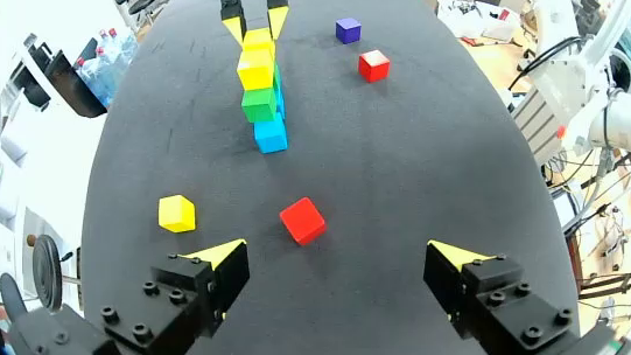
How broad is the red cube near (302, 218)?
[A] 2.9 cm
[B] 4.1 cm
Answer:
A
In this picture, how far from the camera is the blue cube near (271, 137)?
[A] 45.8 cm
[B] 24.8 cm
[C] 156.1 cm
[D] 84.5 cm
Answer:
B
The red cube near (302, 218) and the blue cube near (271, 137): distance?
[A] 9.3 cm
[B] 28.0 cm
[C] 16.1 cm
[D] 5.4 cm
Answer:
A
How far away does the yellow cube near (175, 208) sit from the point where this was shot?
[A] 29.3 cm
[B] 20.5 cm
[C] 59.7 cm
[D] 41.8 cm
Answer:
B
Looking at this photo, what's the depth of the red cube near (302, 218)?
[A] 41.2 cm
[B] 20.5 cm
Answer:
B
